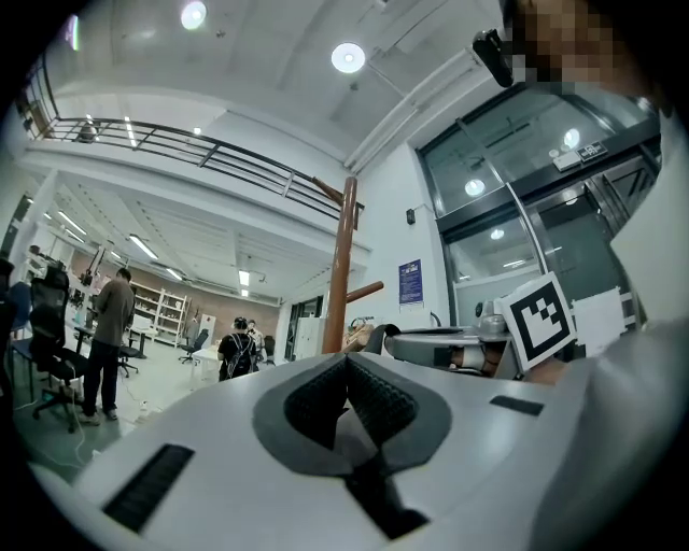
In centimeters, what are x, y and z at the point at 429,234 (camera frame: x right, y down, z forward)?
(91.7, -45.0, 163.3)

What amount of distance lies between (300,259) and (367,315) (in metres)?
1.703

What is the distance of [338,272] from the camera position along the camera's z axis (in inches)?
11.79

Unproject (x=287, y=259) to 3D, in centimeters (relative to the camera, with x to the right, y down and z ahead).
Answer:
(-112.7, -30.3, 310.2)

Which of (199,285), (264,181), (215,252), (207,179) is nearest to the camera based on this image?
(207,179)

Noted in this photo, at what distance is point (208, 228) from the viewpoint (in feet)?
6.969

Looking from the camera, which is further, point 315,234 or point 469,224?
point 315,234

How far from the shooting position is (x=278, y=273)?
3.844 meters

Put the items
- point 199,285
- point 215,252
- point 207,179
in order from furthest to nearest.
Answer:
point 199,285 > point 215,252 > point 207,179

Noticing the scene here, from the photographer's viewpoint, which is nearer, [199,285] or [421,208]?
[421,208]

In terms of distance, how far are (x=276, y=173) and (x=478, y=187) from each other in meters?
2.823

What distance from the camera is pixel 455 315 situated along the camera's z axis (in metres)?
1.461

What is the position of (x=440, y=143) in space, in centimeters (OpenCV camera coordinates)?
(165.9, -228.6, 211.5)

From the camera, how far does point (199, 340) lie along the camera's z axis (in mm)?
3488

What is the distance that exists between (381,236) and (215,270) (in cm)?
436.7

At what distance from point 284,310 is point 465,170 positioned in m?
6.592

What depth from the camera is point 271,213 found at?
180.7cm

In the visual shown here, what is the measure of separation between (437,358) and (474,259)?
6.221ft

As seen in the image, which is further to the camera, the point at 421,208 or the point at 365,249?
the point at 365,249

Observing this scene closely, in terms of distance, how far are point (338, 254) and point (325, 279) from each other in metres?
3.230

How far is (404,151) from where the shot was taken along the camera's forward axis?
229.7cm

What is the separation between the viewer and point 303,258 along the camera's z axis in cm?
300.9

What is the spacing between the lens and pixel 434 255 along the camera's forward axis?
1.553m
